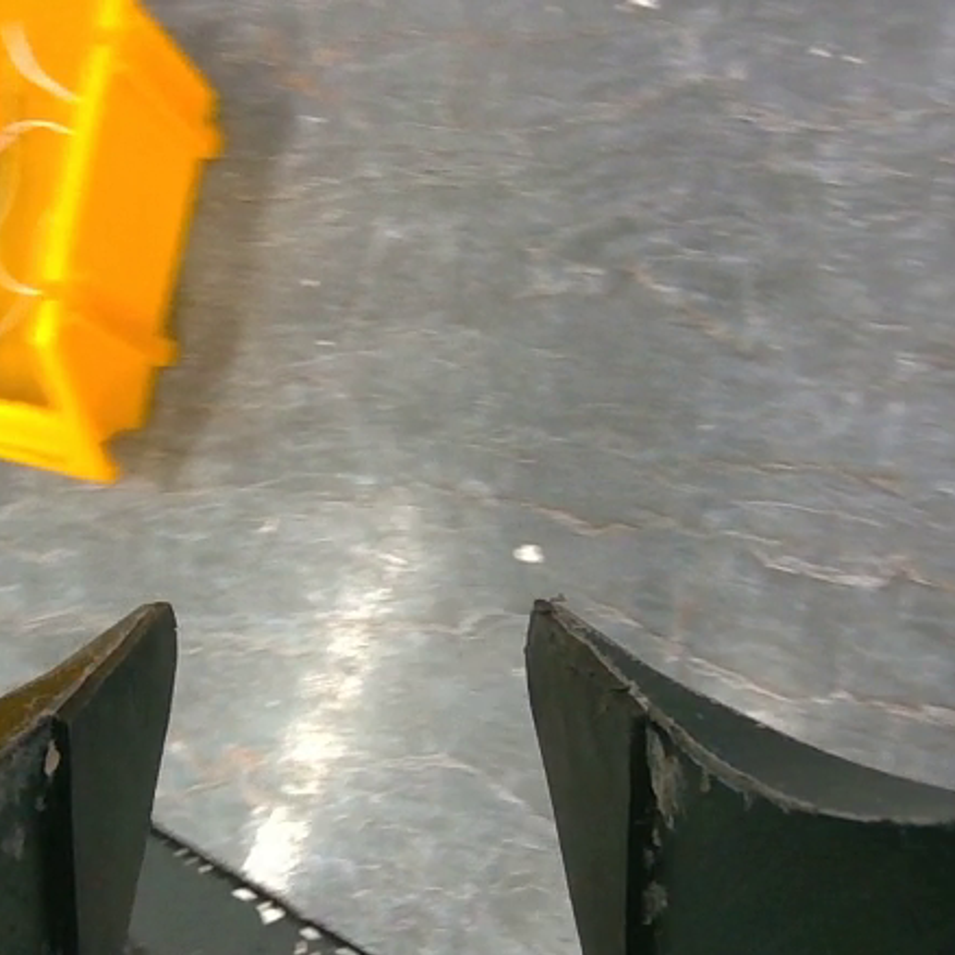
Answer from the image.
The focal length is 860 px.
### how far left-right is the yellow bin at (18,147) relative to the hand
Lining my fingers up with the yellow bin at (18,147) takes a sideways move of 5.7 inches left.

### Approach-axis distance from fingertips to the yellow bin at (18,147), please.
The gripper's remaining advance to be level with the yellow bin at (18,147) is 11.3 inches.

